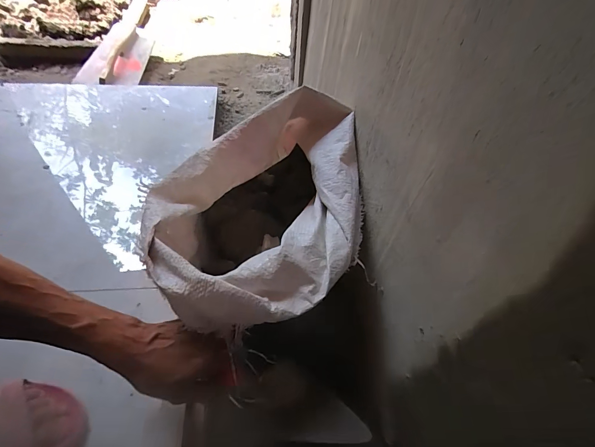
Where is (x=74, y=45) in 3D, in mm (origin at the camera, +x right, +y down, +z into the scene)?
(-712, -569, 1104)

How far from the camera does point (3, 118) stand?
810mm

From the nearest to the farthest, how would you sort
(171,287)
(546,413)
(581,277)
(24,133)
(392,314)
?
(581,277)
(546,413)
(171,287)
(392,314)
(24,133)

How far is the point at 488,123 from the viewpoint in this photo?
235mm

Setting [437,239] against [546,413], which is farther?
[437,239]

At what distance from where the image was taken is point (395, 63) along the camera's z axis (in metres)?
0.370

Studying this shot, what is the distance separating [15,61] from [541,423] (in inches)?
59.57

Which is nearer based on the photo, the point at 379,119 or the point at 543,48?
the point at 543,48

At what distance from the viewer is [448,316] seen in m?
0.295

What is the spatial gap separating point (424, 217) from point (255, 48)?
5.296 feet

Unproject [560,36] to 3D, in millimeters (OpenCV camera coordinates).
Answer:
(139, -99, 182)

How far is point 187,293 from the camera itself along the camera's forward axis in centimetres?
35.2

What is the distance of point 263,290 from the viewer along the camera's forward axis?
0.379 metres

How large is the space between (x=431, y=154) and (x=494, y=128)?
7.9cm

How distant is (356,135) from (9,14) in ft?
4.526

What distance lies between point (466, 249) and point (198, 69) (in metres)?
1.095

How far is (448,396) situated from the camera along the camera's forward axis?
296 mm

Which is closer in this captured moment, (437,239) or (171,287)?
(437,239)

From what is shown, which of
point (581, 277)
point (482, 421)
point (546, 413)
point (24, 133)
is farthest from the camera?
point (24, 133)

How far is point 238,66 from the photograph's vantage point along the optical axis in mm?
1157

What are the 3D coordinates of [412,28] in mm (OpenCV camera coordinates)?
(113, -192, 340)

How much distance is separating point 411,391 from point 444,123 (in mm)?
276

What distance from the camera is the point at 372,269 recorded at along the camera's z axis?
1.531 ft
